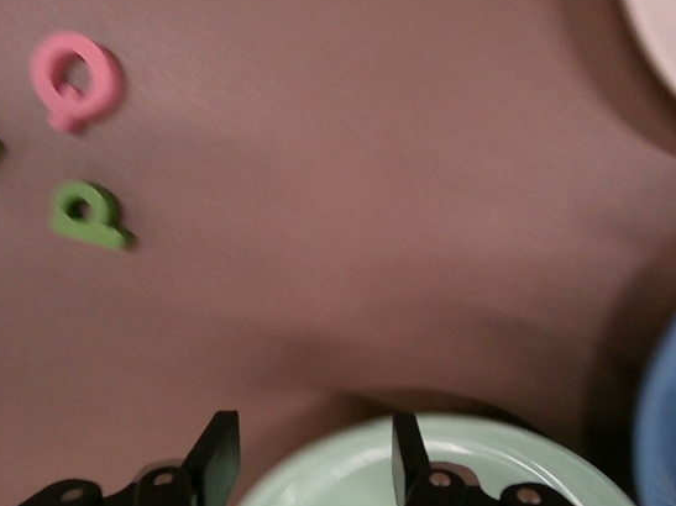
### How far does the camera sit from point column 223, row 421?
14.9 cm

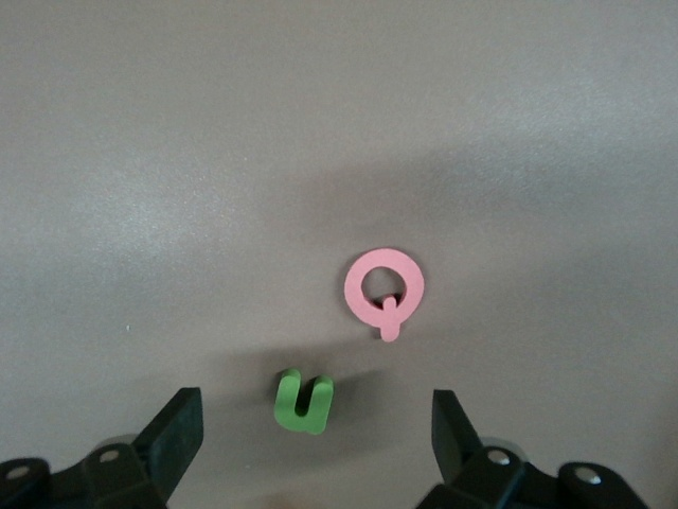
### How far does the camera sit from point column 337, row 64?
16.5 cm

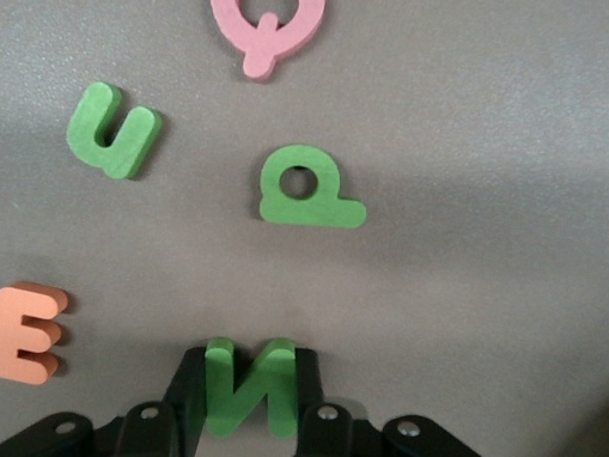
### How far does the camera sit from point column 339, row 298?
15.4 cm

